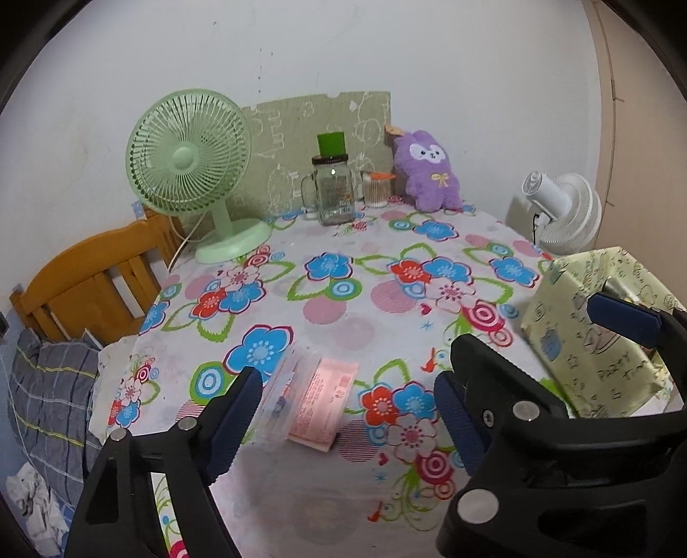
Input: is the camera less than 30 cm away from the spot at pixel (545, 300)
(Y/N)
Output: Y
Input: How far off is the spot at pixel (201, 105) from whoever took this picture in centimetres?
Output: 26.6
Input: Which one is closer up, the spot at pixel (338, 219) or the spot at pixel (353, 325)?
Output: spot at pixel (353, 325)
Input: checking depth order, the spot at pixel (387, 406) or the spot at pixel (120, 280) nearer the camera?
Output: spot at pixel (387, 406)
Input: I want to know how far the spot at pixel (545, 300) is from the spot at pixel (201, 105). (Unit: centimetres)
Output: 50.4
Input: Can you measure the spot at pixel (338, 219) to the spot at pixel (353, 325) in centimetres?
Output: 29.0
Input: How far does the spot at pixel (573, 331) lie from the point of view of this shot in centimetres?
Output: 16.9
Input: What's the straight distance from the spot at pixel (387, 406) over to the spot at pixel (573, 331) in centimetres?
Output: 18.4
